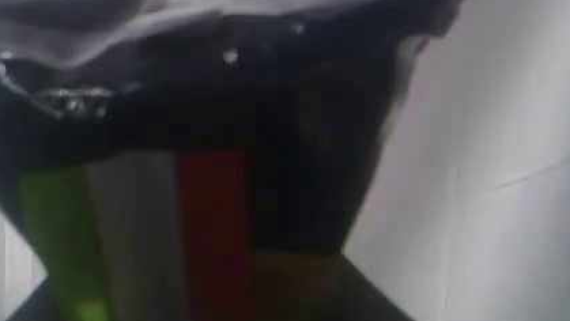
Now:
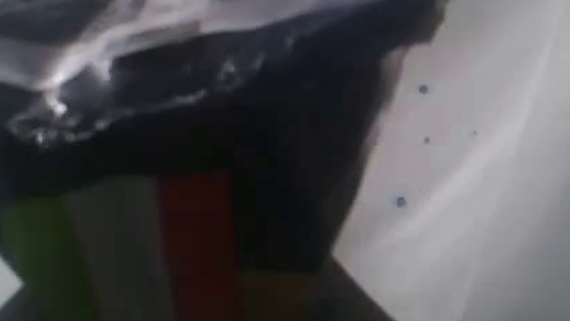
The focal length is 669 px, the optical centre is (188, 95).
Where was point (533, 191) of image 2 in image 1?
out of view
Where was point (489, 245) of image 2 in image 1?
out of view
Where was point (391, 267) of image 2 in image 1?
out of view
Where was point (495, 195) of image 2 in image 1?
out of view
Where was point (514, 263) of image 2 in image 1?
out of view
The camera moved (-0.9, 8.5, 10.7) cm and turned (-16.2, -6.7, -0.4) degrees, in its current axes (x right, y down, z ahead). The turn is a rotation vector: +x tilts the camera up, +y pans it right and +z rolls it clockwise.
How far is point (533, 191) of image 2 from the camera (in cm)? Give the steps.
In image 1: out of view, so can't triangulate
Depth ≈ 49.6 cm
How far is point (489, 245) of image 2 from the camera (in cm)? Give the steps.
In image 1: out of view, so can't triangulate
Depth ≈ 53.2 cm
